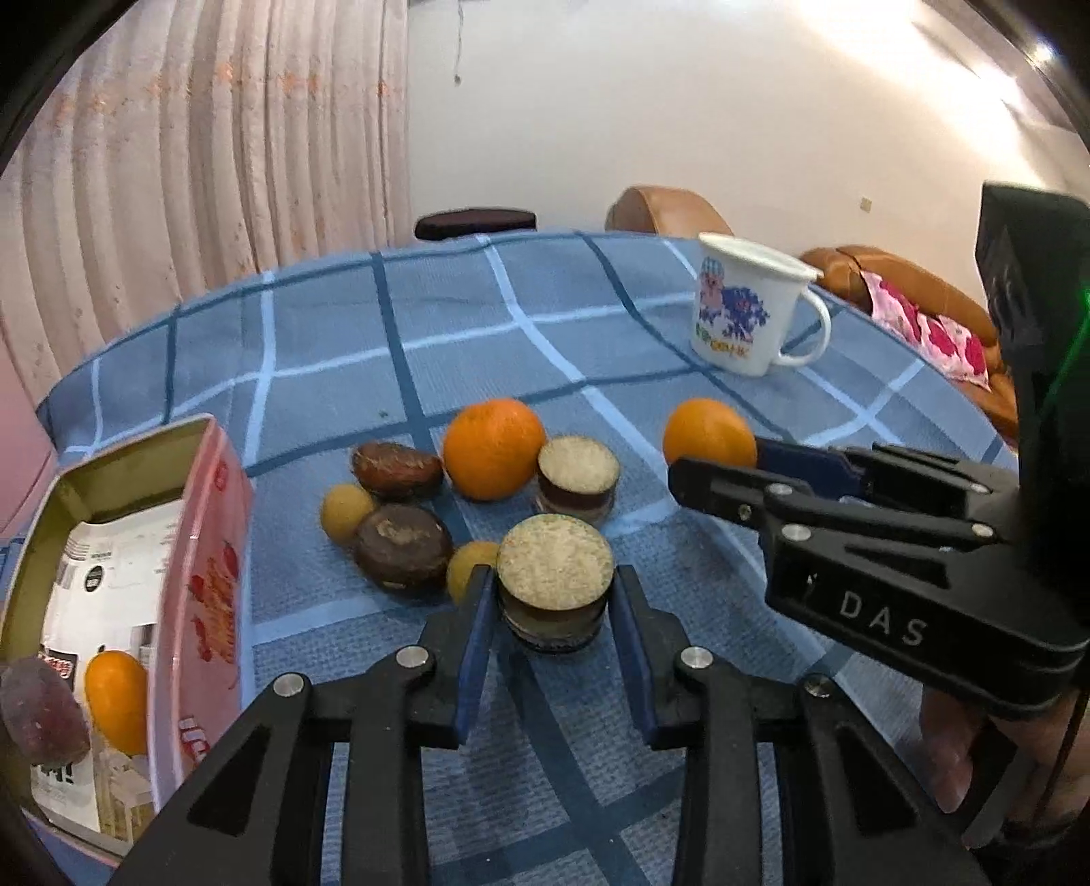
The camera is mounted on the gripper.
<question>After img = np.fliplr(img), which side of the small orange fruit @ (494,441) is the mug on, right or left?</question>
<answer>left</answer>
<question>If the mug rolls and bumps the small orange fruit @ (494,441), does the small orange fruit @ (494,441) get pushed right or left as the camera sees it?</question>
<answer>left</answer>
<question>For an observer way out past the mug and the small orange fruit @ (494,441), facing the camera, which would be the foreground object, the mug or the small orange fruit @ (494,441)?</question>
<answer>the mug</answer>
<question>Suppose a haze effect is added that grows stronger toward the bottom of the picture; which of the mug or the small orange fruit @ (494,441) looks hazier?</question>
<answer>the small orange fruit</answer>
<question>To make 'the mug is ___ the camera than the small orange fruit @ (494,441)' true, which would you put in the blank, farther from or closer to?</question>
<answer>farther from</answer>
